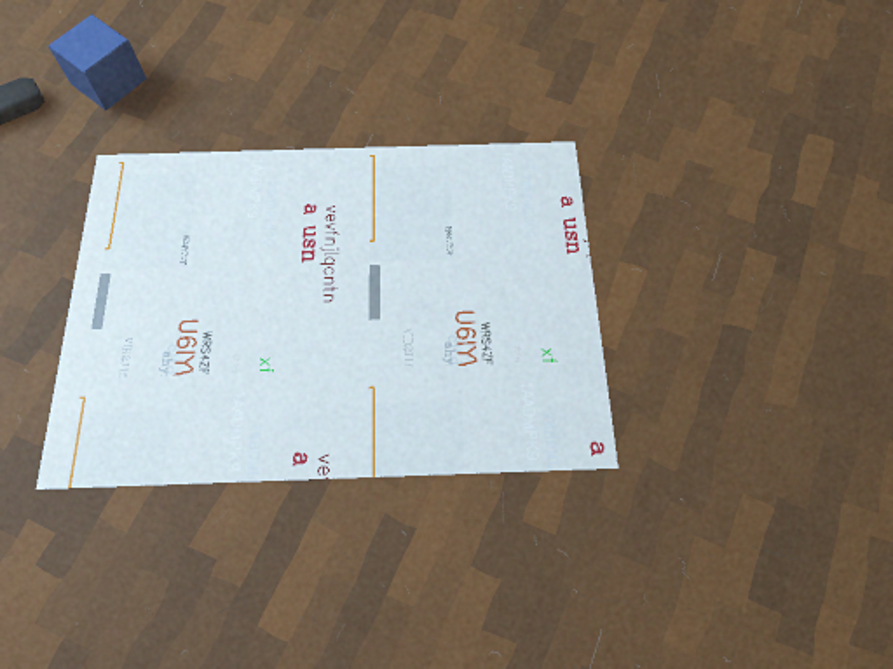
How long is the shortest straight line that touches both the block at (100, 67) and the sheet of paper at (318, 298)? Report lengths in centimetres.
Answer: 3.5
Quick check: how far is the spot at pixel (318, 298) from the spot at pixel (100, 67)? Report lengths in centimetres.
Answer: 20.1
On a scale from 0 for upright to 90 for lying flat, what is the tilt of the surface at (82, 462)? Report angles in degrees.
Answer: 90
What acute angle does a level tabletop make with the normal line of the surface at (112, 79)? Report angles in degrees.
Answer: 0
